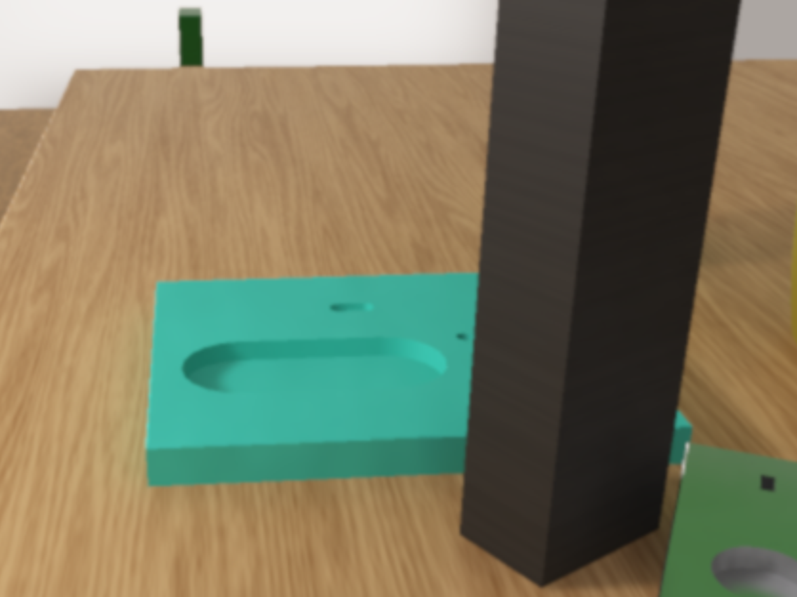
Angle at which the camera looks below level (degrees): 22°
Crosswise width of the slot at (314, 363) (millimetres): 48 mm
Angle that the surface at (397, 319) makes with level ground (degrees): 0°
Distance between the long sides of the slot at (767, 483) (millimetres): 4 mm
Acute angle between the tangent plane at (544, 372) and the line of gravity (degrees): 0°
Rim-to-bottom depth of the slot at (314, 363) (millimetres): 9 mm
